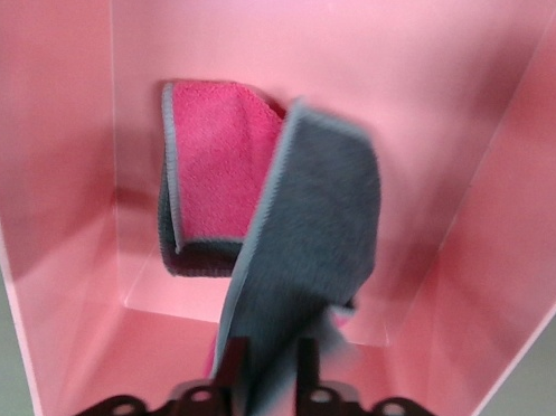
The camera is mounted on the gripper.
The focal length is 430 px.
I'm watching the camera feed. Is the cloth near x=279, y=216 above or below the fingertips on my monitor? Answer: Above.
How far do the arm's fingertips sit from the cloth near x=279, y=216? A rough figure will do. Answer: 6 centimeters.
